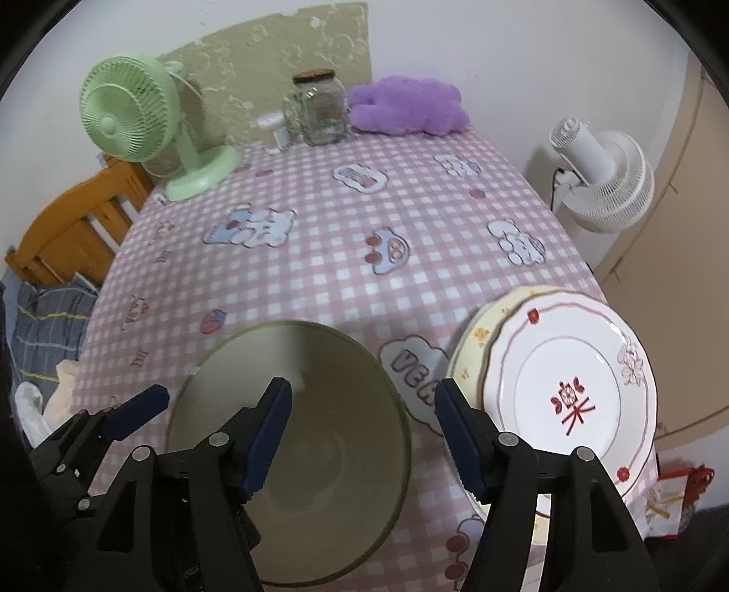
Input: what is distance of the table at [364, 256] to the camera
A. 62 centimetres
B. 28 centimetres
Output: B
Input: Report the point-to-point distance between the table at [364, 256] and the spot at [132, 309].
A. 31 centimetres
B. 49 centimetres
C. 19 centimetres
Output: A
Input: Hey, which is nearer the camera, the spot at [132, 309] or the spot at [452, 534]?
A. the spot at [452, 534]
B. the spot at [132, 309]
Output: A
